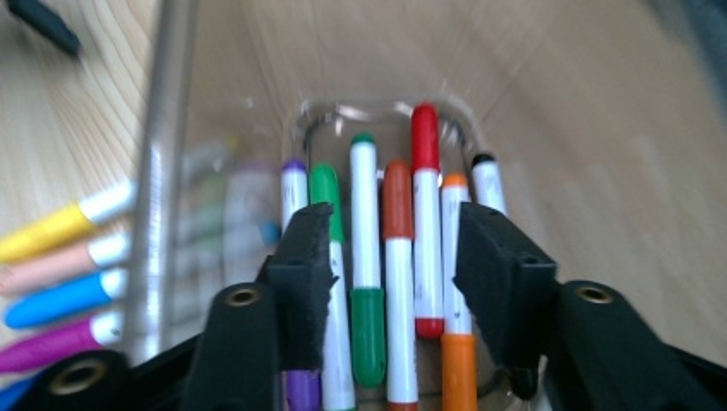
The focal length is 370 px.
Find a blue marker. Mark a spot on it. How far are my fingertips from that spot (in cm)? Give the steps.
Where the fingertips would meet: pixel (392, 227), depth: about 11.2 cm
Blue marker: pixel (86, 293), depth: about 18.4 cm
Forward = object depth - fingertip depth = 18.4 - 11.2 = 7.2 cm
Right of the fingertips: about -14.7 cm
Down from the fingertips: about 3.7 cm
Total distance = sqrt(forward^2 + right^2 + down^2) = sqrt(7.2^2 + (-14.7)^2 + 3.7^2) = 16.8 cm
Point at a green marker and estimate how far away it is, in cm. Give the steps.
Pixel: (367, 293)
Opposite edges: (361, 134), (370, 385)
Apparent span = sqrt((370 - 361)^2 + (385 - 134)^2) = 251 px
True span: about 13.4 cm
Depth = focal length * true span / apparent span = 370 * 13.4 / 251 = 19.8 cm
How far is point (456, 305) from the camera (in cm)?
19.0
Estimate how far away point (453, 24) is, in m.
0.270
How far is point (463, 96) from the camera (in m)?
0.250
